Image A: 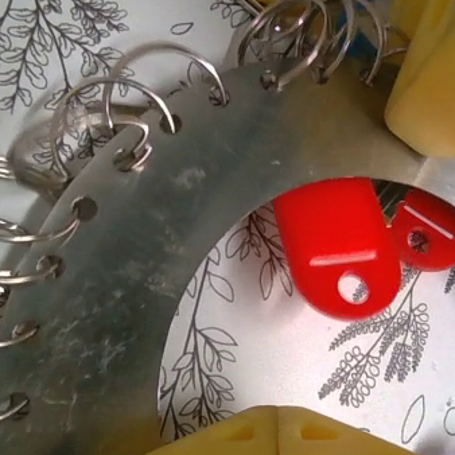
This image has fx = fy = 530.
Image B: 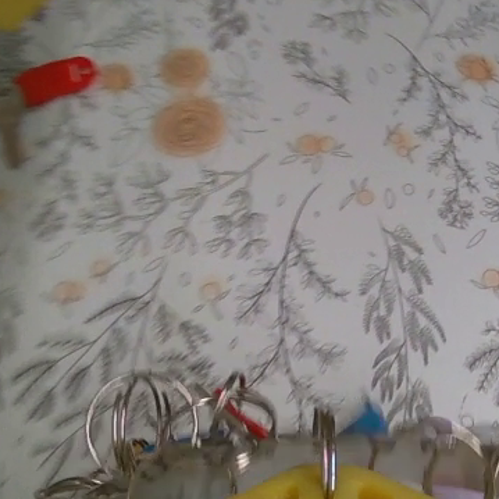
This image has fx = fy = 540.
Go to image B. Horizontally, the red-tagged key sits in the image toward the left.
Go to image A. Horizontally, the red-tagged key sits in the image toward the right.
